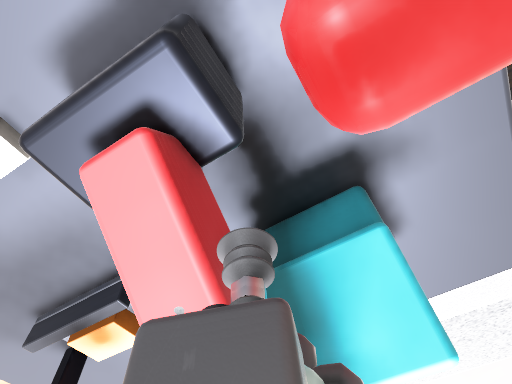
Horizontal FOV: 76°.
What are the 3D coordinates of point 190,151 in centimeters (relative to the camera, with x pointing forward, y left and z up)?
(23.2, 4.7, 2.9)

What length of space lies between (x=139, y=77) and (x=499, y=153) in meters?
0.382

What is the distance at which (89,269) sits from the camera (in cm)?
43.5

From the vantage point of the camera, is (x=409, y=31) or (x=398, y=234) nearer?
(x=409, y=31)

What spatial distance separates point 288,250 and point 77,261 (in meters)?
0.279

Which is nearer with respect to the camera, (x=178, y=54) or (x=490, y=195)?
(x=178, y=54)

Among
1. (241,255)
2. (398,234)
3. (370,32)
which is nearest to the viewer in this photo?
(370,32)

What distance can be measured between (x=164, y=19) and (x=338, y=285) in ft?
0.881

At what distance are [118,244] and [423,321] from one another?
0.738 feet

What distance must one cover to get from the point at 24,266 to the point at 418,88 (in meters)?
0.496

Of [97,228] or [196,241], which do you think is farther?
[97,228]

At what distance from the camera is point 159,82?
204 millimetres

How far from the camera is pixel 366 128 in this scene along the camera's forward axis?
11.5 centimetres

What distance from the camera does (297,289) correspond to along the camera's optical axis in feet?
0.962

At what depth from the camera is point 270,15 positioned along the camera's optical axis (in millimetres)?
274

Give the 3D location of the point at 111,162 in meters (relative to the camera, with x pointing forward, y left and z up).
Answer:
(0.199, 0.088, 0.018)

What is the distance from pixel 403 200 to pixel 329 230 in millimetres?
118

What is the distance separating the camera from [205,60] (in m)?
0.232

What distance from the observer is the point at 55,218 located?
1.259 ft

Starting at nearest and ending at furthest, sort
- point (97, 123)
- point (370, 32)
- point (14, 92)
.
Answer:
point (370, 32) < point (97, 123) < point (14, 92)

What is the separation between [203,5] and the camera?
0.268 metres

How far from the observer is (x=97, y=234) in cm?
40.1

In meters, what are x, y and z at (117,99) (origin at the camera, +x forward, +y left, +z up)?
(0.208, 0.089, 0.059)
